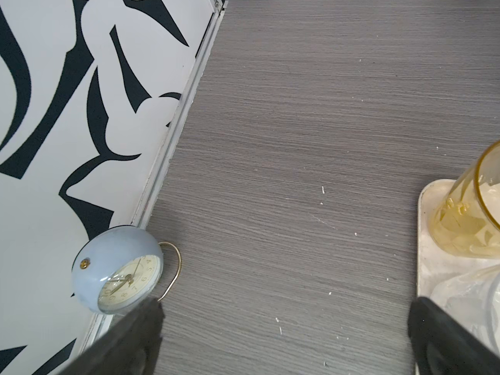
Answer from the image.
How far is the pale blue alarm clock laterally from where the fingertips are, in meters?
Answer: left by 0.165 m
What advance is still needed to bring the fingertips level with the pale blue alarm clock, in meters?
Answer: 0.135 m
